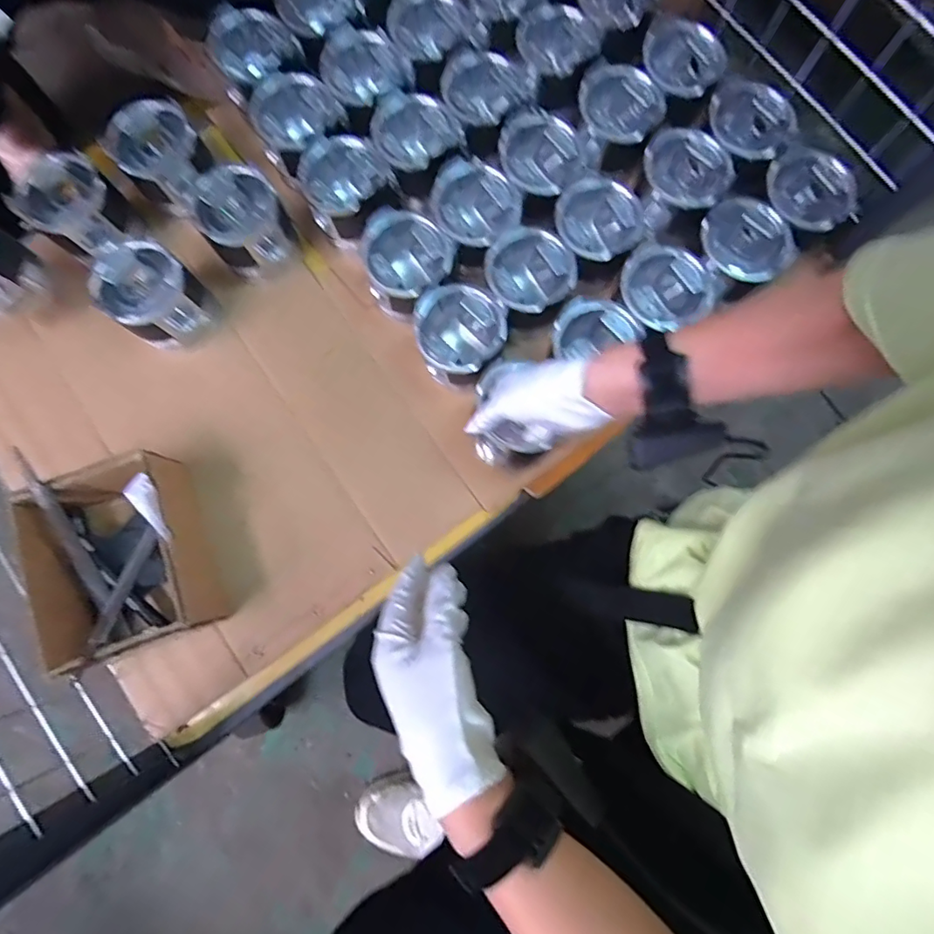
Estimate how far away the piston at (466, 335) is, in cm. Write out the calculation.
Edge pixels: (459, 283), (459, 386)
Real size ≈ 12.1 cm
Size in the image = 386 - 283 = 103 px
Focal length ≈ 520 px
Depth = focal length × real size / size in the image = 520 × 12.1 / 103 = 61.1 cm
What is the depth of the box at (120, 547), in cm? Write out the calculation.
Edge pixels: (16, 448), (84, 666)
Real size ≈ 24.5 cm
Size in the image = √((84 - 16)² + (666 - 448)²) = 228 px
Depth = focal length × real size / size in the image = 520 × 24.5 / 228 = 55.9 cm
